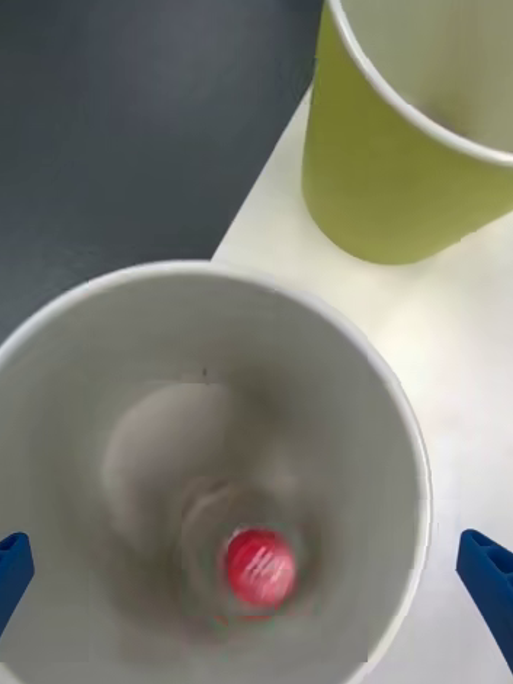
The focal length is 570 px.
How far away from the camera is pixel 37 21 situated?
136.3 centimetres

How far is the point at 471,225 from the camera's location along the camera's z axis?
1.299 ft

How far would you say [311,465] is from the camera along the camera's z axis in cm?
41.8

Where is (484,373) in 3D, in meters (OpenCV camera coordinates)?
(0.199, 0.028, 0.499)

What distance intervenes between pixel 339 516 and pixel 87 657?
6.38 inches

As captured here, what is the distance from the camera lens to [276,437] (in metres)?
0.470

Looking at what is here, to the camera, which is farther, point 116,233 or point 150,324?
point 116,233

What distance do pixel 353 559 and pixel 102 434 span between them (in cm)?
23.0

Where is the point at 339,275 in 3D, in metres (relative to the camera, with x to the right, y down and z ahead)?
(0.072, -0.058, 0.504)

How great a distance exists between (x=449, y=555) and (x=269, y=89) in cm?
118.2

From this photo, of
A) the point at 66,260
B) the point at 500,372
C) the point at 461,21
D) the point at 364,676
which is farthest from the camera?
the point at 66,260

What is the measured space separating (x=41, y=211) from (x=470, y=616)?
117.8 centimetres

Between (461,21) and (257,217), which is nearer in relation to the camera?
(461,21)

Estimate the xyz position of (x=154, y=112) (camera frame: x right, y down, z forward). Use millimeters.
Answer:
(-231, -518, 1330)

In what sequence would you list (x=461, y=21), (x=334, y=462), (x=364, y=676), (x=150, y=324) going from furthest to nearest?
(x=461, y=21) → (x=334, y=462) → (x=150, y=324) → (x=364, y=676)

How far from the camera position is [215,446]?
467 millimetres

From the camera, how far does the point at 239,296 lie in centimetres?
27.4

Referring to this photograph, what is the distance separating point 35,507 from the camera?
1.013 feet

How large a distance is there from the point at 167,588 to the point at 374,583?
0.211 meters

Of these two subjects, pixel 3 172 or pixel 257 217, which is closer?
pixel 257 217

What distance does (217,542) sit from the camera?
0.443 m

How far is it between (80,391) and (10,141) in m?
1.174

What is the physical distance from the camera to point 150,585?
0.409 m
